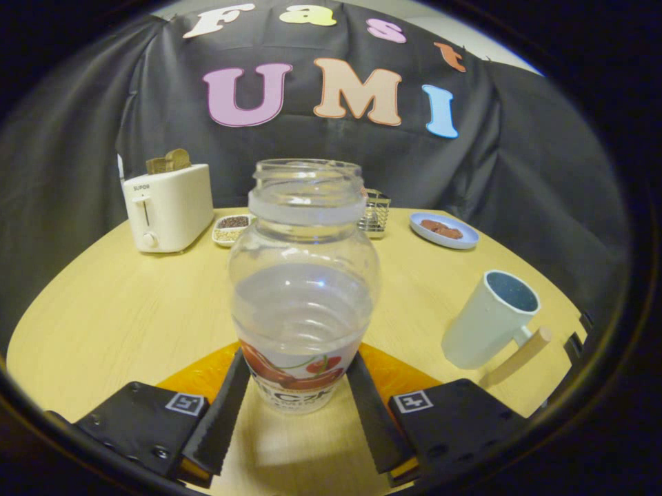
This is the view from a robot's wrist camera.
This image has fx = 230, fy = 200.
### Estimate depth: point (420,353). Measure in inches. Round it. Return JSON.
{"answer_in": 8}

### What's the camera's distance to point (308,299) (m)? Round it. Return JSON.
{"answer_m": 0.08}

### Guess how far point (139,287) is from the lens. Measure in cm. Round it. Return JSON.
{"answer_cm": 24}

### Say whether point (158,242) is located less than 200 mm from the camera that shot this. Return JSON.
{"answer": false}

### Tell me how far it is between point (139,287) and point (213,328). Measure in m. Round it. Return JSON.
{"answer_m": 0.16}

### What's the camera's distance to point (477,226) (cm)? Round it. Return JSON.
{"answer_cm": 101}

